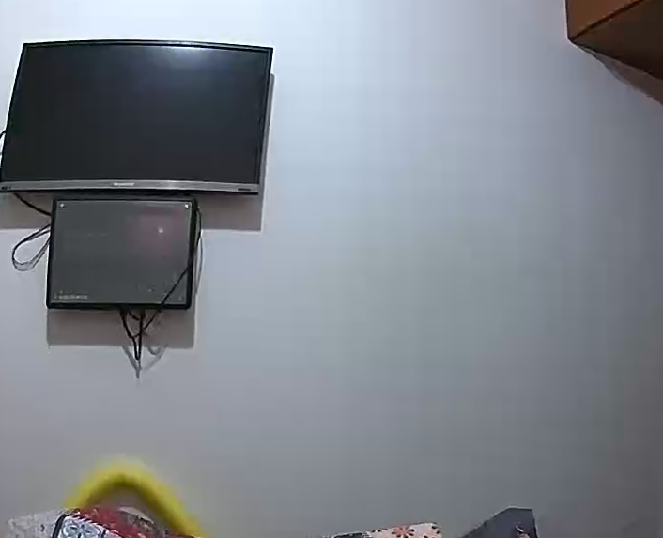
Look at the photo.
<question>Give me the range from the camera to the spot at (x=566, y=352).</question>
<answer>1.85 meters</answer>
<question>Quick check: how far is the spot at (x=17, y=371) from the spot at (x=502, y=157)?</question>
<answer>1.61 meters</answer>
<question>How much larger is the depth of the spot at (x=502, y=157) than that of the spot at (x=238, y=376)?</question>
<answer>0.27 meters</answer>
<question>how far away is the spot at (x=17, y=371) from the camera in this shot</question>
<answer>1.41 meters</answer>
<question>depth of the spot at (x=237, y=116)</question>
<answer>1.56 meters</answer>
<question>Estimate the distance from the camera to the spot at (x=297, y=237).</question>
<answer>1.64 meters</answer>
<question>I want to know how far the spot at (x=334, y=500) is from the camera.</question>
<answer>1.61 meters</answer>
